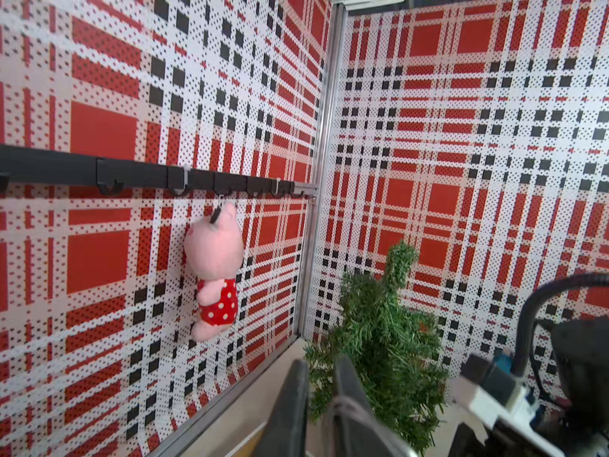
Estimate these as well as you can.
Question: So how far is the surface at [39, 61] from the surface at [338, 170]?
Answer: 645 millimetres

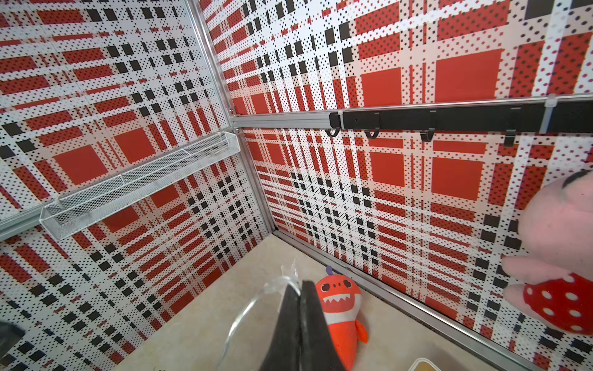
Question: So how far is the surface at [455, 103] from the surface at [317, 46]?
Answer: 257 millimetres

